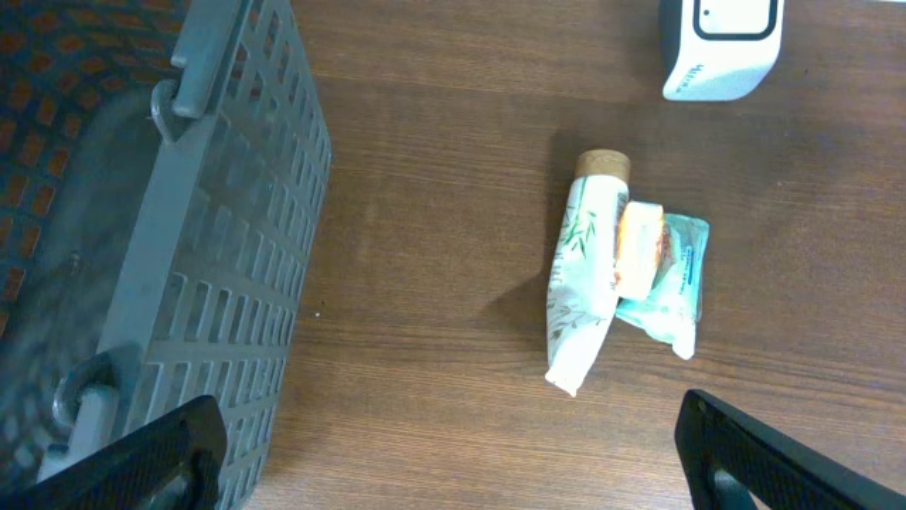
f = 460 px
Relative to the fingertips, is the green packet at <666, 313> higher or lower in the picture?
higher
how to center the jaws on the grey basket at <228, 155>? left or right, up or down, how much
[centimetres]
11.1 cm left / 1.8 cm up
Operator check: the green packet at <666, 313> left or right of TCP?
right
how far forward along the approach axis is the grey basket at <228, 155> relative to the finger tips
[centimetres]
15.3 cm
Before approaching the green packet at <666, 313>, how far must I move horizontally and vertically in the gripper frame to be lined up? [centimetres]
17.4 cm right / 13.6 cm down
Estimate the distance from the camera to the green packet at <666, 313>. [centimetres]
37.6 cm
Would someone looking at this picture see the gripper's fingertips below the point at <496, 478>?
no
